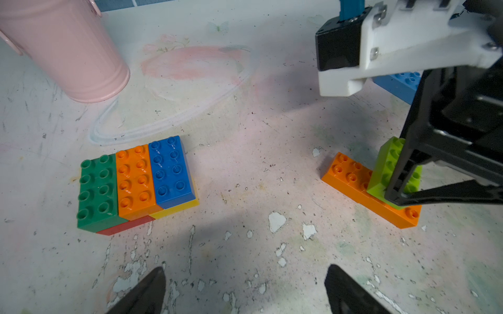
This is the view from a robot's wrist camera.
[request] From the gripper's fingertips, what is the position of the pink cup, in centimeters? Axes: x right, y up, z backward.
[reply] [-19.6, 18.5, -8.8]
